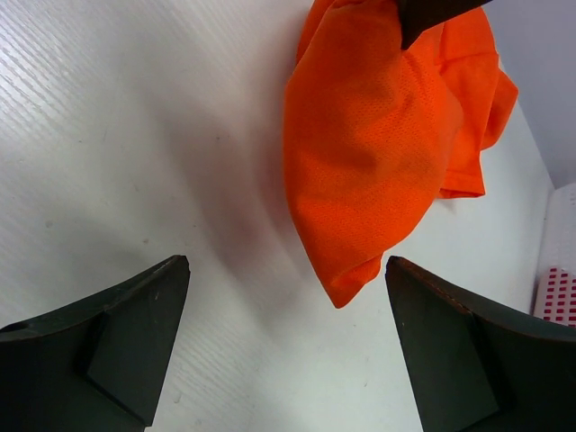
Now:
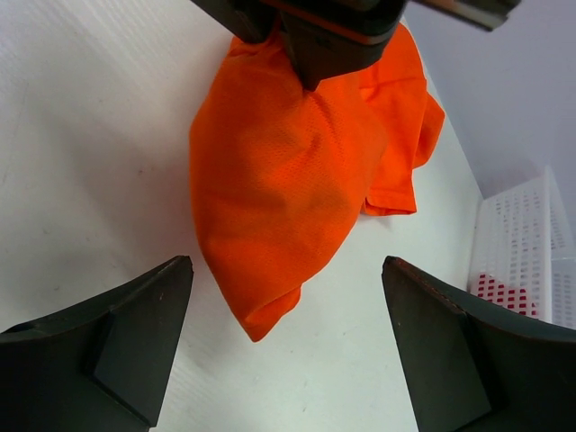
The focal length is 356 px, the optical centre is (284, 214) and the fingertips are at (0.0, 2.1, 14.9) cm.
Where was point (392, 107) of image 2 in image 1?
[461, 85]
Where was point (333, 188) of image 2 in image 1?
[421, 152]
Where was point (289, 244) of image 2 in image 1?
[375, 208]
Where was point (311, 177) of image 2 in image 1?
[402, 138]
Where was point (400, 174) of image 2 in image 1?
[468, 155]
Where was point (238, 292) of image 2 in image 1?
[325, 255]
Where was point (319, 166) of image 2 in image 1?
[409, 127]
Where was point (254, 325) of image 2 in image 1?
[338, 290]
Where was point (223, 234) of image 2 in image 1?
[313, 194]
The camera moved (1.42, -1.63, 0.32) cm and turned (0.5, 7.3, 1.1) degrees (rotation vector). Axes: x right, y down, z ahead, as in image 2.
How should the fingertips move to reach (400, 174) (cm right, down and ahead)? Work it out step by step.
In image 1: (468, 155)
Lens distortion: small
Without the rotation = (468, 155) rotated by (-0.5, -7.3, -1.1) degrees = (413, 158)
Shift in y = 158 − 174 = -16 px
Pixels from centre = 158 − 214 = -56 px
Depth = (focal length × move down − pixels from centre × move ahead) ÷ shift = (356 × (-1.63) − (-56) × 0.32) ÷ (-16) = (-580.28 − (-17.92)) ÷ (-16) = -562.36 ÷ (-16) = 35.1 cm
Right of the camera = (x − centre x) × depth ÷ focal length = (400 − 284) × 35.1 ÷ 356 = 11.4 cm
Down from the camera = (y − centre y) × depth ÷ focal length = (174 − 214) × 35.1 ÷ 356 = -3.9 cm
From the fingertips = (right, down, depth) − fingertips = (11.4, -3.9, 35.1) − (0.0, 2.1, 14.9) = (11.4, -6.0, 20.2) cm
Would the fingertips close on that exact spot? no
